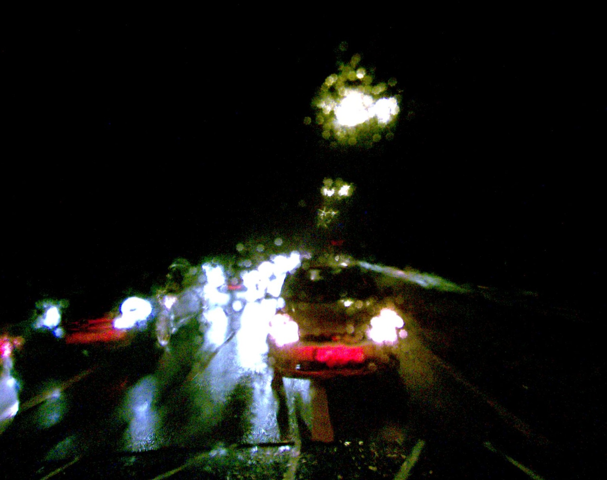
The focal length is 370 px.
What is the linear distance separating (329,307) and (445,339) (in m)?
2.33

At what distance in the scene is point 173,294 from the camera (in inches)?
275

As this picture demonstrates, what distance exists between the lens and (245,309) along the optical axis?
11351 mm

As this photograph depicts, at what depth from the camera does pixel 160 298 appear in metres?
6.56

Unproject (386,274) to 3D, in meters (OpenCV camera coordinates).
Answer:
(3.78, 1.54, 16.70)

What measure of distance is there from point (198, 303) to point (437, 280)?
6.32 meters

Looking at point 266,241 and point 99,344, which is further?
point 266,241

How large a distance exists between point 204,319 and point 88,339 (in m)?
3.57

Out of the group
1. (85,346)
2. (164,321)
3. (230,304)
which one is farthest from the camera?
(230,304)

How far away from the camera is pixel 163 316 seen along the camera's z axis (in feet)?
21.1

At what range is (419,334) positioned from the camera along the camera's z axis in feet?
23.4

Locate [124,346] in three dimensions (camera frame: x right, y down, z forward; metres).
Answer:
(-2.77, 1.65, 5.56)

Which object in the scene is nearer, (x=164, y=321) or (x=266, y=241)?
(x=164, y=321)

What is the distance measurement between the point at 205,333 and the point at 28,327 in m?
4.10

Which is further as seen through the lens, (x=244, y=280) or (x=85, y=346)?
(x=244, y=280)

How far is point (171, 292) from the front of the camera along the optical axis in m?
6.93

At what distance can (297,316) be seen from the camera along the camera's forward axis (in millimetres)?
4465

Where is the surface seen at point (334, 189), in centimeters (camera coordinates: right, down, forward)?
(437, -705, 5229)

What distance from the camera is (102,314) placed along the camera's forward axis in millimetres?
5620

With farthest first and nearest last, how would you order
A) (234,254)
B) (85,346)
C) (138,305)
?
(234,254), (138,305), (85,346)

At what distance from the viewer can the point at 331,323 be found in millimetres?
4286

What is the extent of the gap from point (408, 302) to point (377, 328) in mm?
7061

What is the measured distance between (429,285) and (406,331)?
3.57m
